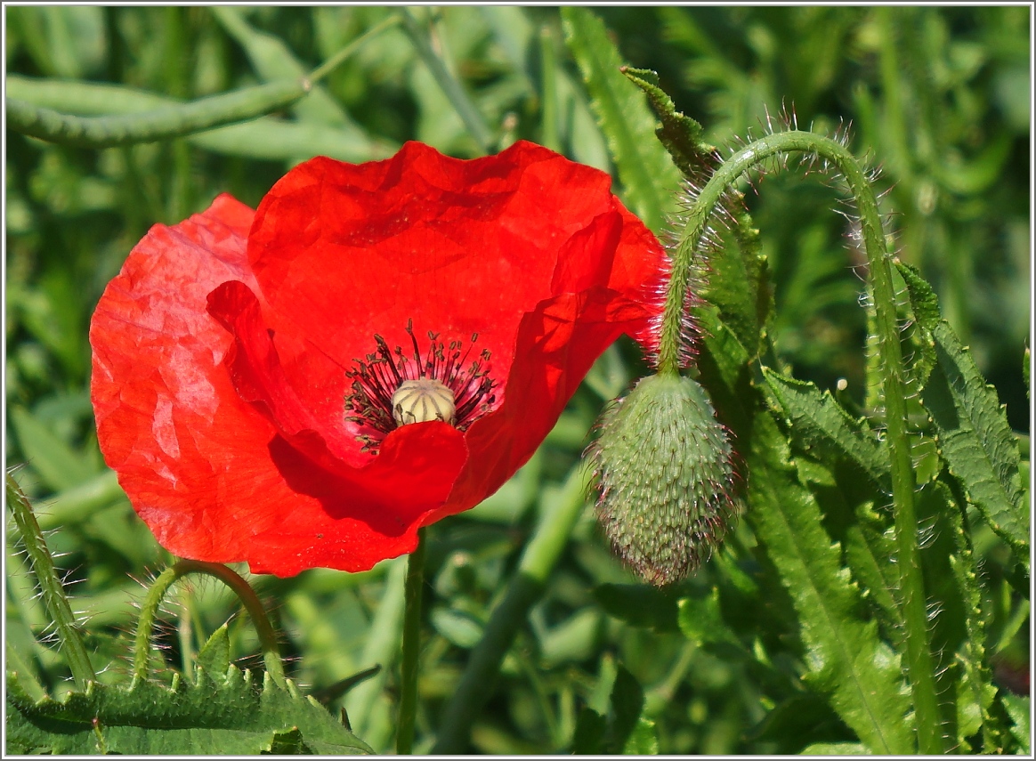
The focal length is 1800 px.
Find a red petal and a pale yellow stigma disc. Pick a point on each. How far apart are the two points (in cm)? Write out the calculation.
Red petal: at (425, 245), depth: about 19.6 cm
Pale yellow stigma disc: at (423, 401), depth: about 20.4 cm
Gap in the image plane: about 1.7 cm
Depth gap = 20.4 - 19.6 = 0.8 cm
Total distance = sqrt(gap in the image plane^2 + depth gap^2) = sqrt(1.7^2 + 0.8^2) = 1.9 cm
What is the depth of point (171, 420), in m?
0.179
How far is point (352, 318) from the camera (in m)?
0.202
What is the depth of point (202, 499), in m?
0.174
